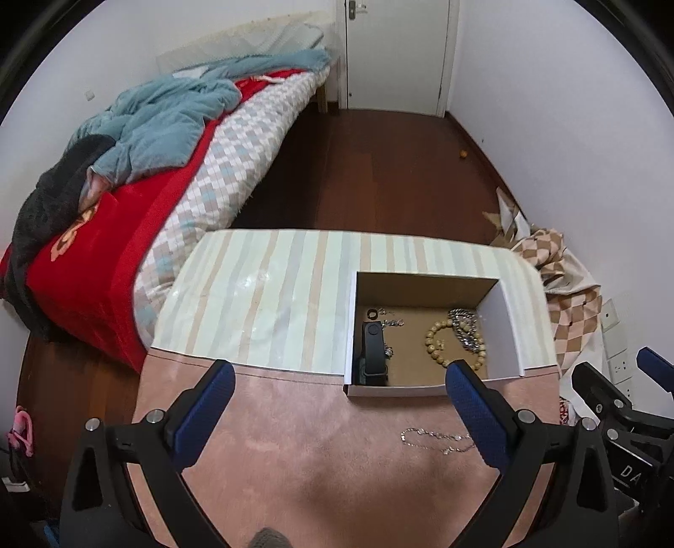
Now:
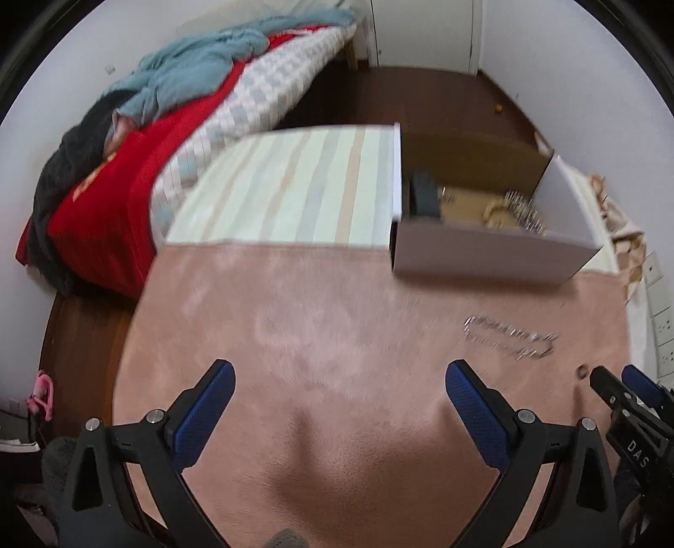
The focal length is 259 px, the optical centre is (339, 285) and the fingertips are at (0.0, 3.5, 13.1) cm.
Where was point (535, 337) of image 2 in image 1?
[460, 437]
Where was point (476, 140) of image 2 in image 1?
[426, 277]
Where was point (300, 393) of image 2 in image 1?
[284, 484]
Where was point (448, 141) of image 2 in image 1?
[401, 279]
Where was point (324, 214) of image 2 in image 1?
[291, 344]
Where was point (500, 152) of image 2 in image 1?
[447, 283]
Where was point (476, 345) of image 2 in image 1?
[411, 447]
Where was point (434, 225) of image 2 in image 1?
[377, 387]
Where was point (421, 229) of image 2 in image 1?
[367, 388]
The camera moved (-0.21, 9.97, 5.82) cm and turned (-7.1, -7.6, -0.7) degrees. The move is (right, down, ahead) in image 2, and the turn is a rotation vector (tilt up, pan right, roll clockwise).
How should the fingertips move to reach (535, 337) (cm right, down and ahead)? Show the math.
In image 1: (460, 437)
Lens distortion: too large to triangulate
Depth by eye ~ 17.4 cm
Right of the camera ~ 17.1 cm
Down from the camera ~ 4.4 cm
From the fingertips = (right, down, depth) - fingertips = (17.1, 4.4, 17.4) - (0.0, 3.5, 13.1) = (17.1, 0.9, 4.3) cm
Between the fingers? no
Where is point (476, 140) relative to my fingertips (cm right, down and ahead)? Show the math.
In image 1: (426, 277)
Lens distortion: too large to triangulate
Depth by eye ~ 19.5 cm
Right of the camera ~ 13.2 cm
Down from the camera ~ -14.1 cm
From the fingertips = (right, down, depth) - fingertips = (13.2, -14.1, 19.5) - (0.0, 3.5, 13.1) = (13.2, -17.6, 6.4) cm
Between the fingers? no
